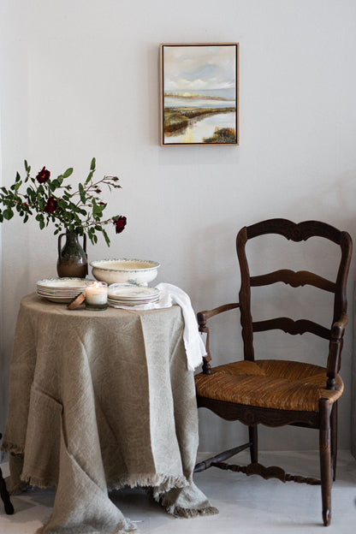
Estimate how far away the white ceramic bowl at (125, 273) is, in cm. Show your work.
Opposite edges: (91, 271), (157, 272)
Actual span: about 26.1 cm
Span in the image = sqrt((157 - 91)^2 + (272 - 271)^2) = 66 px
Focal length: about 610 px
Depth = focal length * actual span / span in the image = 610 * 26.1 / 66 = 241.2 cm
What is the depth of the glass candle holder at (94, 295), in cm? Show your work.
Opposite edges: (96, 281), (96, 310)
Actual span: about 10.2 cm
Span in the image = 310 - 281 = 29 px
Depth = focal length * actual span / span in the image = 610 * 10.2 / 29 = 214.6 cm
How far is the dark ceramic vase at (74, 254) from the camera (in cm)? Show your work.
Opposite edges: (72, 231), (72, 277)
Actual span: about 18.5 cm
Span in the image = 277 - 231 = 46 px
Depth = focal length * actual span / span in the image = 610 * 18.5 / 46 = 245.3 cm
